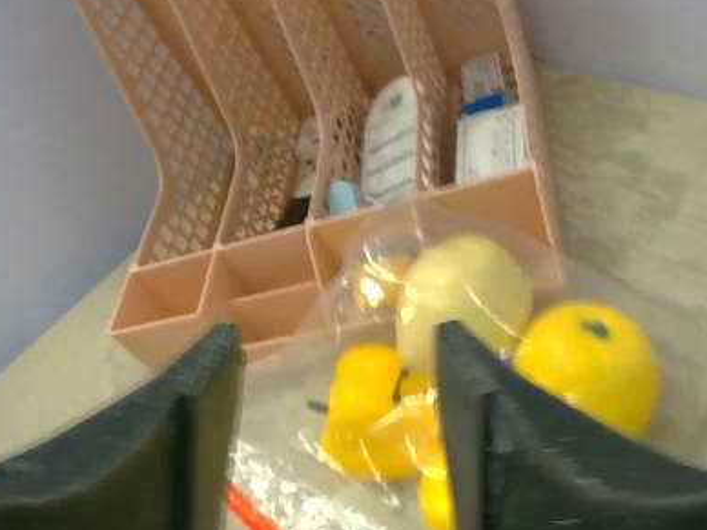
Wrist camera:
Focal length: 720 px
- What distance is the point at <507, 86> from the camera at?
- 25.5 in or so.
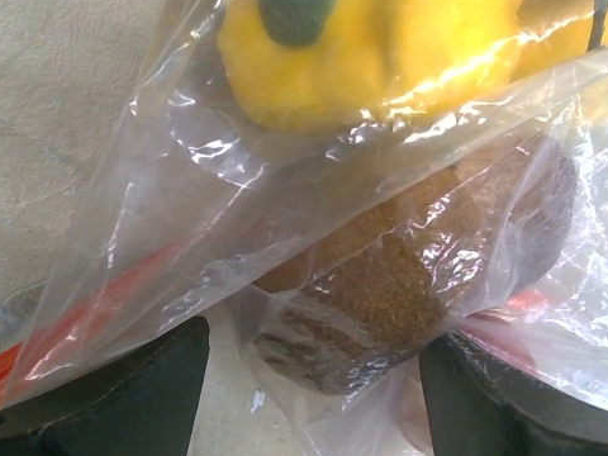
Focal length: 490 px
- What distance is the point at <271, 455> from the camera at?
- 7.0 in or so.
